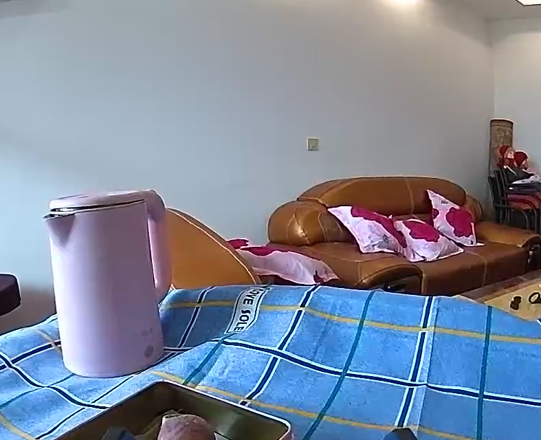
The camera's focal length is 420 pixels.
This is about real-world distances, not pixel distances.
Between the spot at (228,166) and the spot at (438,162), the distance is 2.06 metres.
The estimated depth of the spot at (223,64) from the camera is 2.57 metres.
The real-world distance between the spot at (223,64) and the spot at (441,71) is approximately 2.22 metres.
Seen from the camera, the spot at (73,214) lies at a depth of 0.43 metres.
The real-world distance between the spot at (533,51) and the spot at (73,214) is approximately 4.79 metres.
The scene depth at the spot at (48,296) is 2.10 metres.
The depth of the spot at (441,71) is 3.65 metres.
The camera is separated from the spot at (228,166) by 2.64 metres.
